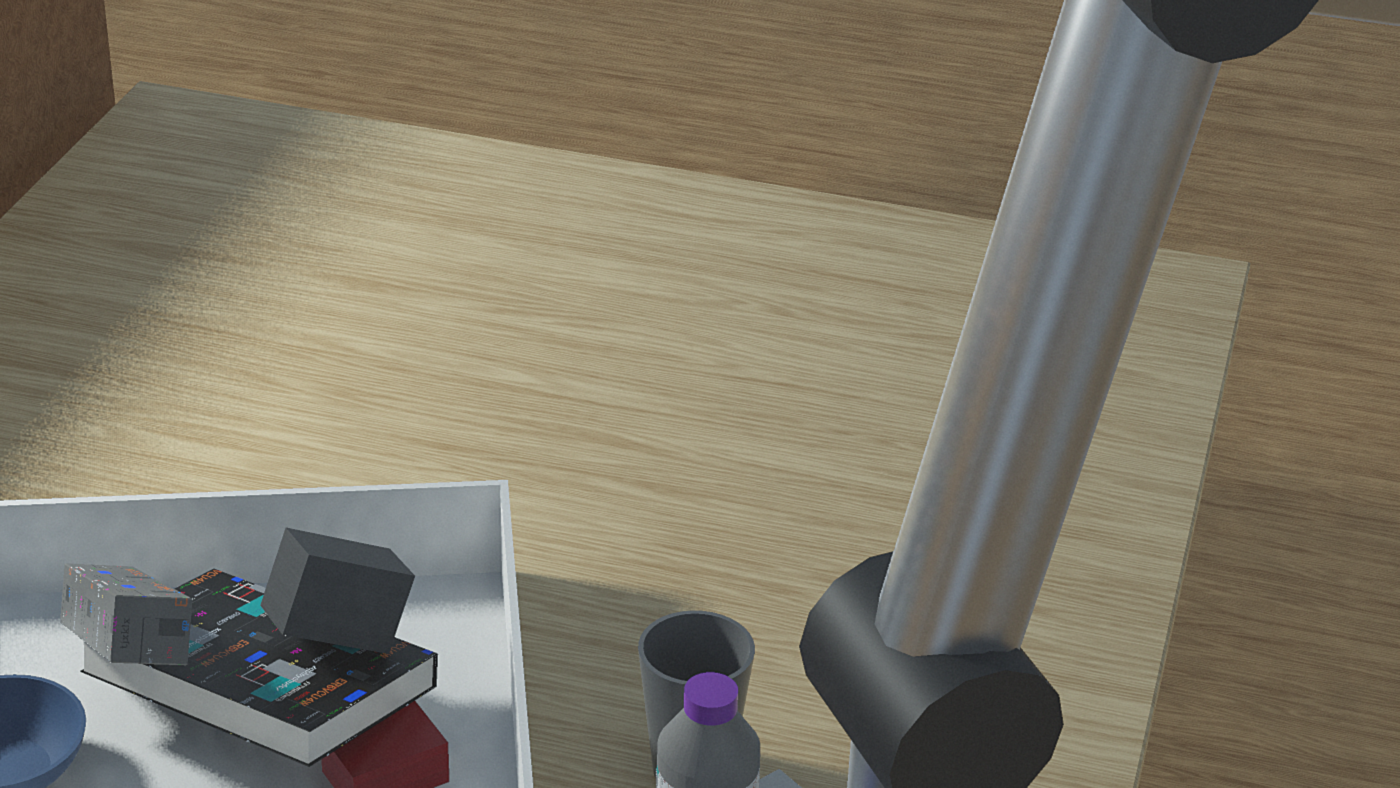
* **distance from camera to the box @ [126, 614]:** 1.48 metres
* **farthest of the block @ [337, 591] and the spot at [311, 366]:** the spot at [311, 366]
* **depth reading for the bottle @ [708, 740]:** 1.47 metres
* **greater camera distance (the spot at [1050, 397], the spot at [1136, 603]):** the spot at [1136, 603]
* **distance the bottle @ [708, 740] to the spot at [304, 771]:** 0.28 metres
* **the spot at [304, 771] depth:** 1.60 metres
